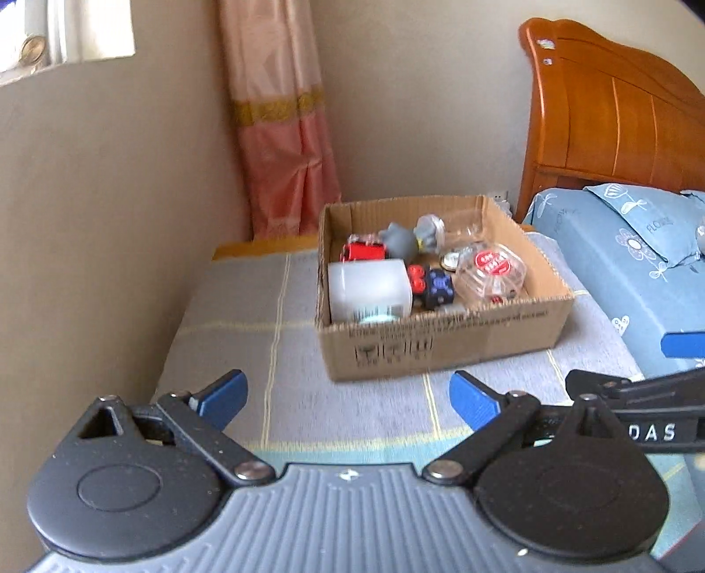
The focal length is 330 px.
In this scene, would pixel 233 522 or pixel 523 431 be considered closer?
pixel 233 522

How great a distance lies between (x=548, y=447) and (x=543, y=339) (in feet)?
0.938

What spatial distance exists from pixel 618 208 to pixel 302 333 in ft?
3.374

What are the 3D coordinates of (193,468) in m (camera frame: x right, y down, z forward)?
(-0.033, 0.037, 0.057)

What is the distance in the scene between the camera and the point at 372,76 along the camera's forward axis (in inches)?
34.64

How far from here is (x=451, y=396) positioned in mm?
134

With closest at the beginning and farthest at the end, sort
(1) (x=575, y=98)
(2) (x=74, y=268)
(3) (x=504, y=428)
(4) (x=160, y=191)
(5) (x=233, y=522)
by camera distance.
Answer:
(5) (x=233, y=522) < (3) (x=504, y=428) < (2) (x=74, y=268) < (4) (x=160, y=191) < (1) (x=575, y=98)

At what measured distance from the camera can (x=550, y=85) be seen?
0.732 meters

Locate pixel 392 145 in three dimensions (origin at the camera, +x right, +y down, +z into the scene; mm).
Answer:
(149, -516, 1034)

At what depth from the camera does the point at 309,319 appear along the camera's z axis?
38.3 centimetres

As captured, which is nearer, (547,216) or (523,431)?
(523,431)

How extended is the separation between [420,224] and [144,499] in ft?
1.418

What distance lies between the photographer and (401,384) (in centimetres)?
30.7

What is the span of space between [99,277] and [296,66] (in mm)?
596

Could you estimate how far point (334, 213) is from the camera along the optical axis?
0.457 m

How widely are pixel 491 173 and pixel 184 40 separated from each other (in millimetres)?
1088

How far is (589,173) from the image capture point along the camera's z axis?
861 mm

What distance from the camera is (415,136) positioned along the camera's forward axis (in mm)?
1014

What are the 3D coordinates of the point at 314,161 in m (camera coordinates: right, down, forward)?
(-0.087, -0.336, 0.771)

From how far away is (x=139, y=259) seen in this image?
0.376 meters

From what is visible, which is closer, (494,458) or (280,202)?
(494,458)

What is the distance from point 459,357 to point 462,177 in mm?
1002

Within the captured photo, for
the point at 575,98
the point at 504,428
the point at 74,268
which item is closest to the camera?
the point at 504,428
